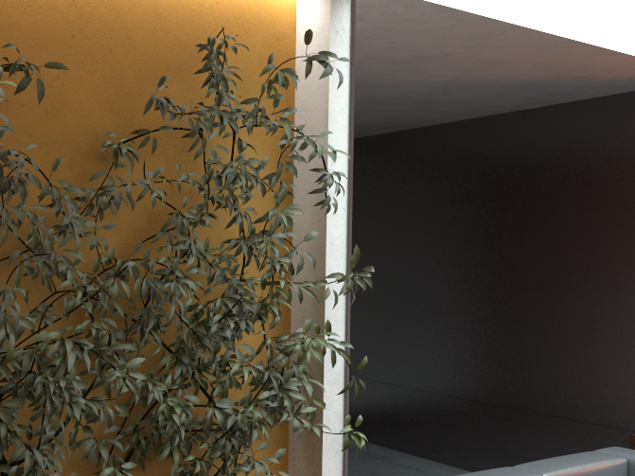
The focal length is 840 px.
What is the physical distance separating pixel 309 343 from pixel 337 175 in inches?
27.8

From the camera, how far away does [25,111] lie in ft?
10.2

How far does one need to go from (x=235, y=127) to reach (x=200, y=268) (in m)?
0.66

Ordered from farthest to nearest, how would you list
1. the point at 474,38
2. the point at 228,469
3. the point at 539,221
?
1. the point at 539,221
2. the point at 474,38
3. the point at 228,469

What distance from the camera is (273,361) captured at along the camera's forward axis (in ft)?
11.1

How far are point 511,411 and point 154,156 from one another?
14.6ft

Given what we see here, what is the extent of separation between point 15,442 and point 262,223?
1.46 metres

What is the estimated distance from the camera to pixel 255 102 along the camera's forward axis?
147 inches

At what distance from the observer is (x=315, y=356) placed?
340 cm

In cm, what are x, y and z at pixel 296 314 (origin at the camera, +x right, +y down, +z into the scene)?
(-10, 35, 381)

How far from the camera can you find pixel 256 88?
3.74m

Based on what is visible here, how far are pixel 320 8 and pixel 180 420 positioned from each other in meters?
1.88

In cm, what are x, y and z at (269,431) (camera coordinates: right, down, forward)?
(-22, 87, 376)

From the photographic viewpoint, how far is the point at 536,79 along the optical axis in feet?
18.8

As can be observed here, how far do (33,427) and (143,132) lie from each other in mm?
1201

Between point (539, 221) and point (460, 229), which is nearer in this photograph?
point (539, 221)

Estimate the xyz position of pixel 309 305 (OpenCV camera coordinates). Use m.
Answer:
(-0.03, 0.30, 3.73)

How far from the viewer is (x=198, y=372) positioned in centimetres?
331

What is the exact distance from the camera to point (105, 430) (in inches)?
124

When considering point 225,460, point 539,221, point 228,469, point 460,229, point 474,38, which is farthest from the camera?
point 460,229

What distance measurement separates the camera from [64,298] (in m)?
2.99

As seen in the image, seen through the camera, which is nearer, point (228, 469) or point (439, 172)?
point (228, 469)
